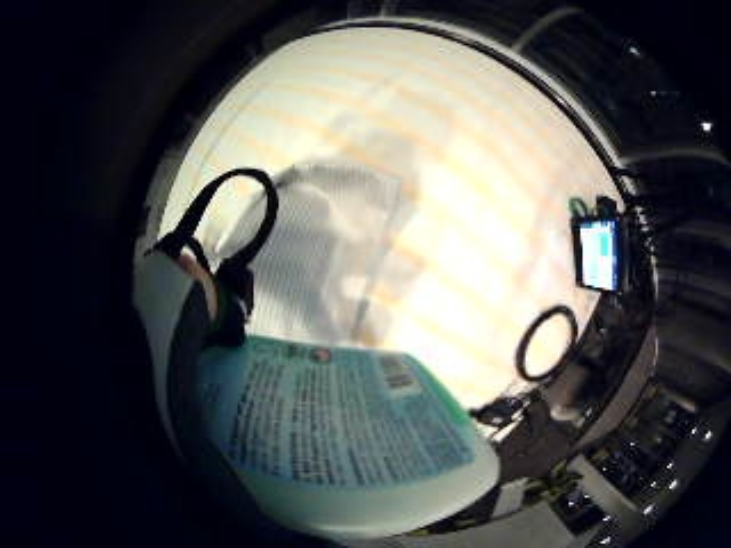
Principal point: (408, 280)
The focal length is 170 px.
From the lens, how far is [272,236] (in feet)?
0.554

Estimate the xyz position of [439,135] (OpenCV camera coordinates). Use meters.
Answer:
(0.040, -0.188, 0.180)

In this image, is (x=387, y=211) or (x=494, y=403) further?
(x=494, y=403)

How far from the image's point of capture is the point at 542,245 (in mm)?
216

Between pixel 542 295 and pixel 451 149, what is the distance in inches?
10.01

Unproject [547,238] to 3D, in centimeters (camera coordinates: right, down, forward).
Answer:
(21.2, -6.4, 21.5)

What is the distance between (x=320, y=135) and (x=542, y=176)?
32.6 centimetres

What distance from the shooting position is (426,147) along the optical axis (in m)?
0.182

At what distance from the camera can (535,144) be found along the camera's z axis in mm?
186

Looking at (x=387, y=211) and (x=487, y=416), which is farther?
(x=487, y=416)

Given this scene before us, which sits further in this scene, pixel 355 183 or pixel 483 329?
pixel 483 329

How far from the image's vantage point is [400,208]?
0.195 metres

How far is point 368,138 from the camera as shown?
0.570 feet

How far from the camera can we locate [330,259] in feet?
0.613

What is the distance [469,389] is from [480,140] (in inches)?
15.04

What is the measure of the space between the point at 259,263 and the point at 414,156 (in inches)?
9.26

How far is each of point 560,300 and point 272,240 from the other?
0.441 meters

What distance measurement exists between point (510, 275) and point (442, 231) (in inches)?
4.53

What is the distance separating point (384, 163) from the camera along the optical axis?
183 millimetres

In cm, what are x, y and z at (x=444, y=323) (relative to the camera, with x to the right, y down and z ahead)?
(4.7, 5.7, 22.4)

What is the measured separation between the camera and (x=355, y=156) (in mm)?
177
